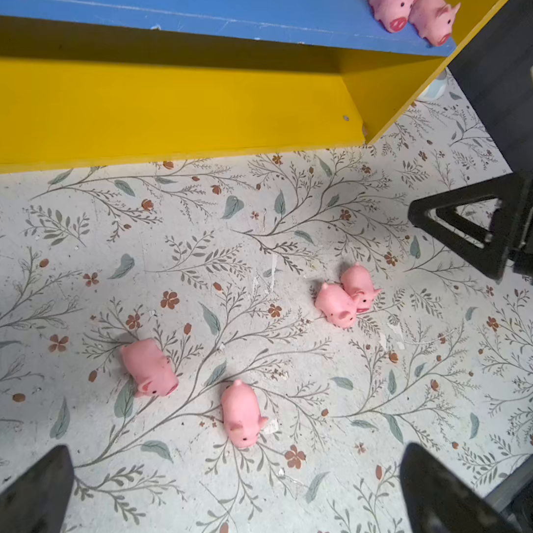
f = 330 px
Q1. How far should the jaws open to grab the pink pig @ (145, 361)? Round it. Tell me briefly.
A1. A gripper closing on the pink pig @ (145, 361) needs an opening of about 1 inch.

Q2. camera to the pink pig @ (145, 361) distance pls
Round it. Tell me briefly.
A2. The pink pig @ (145, 361) sits 10 inches from the camera.

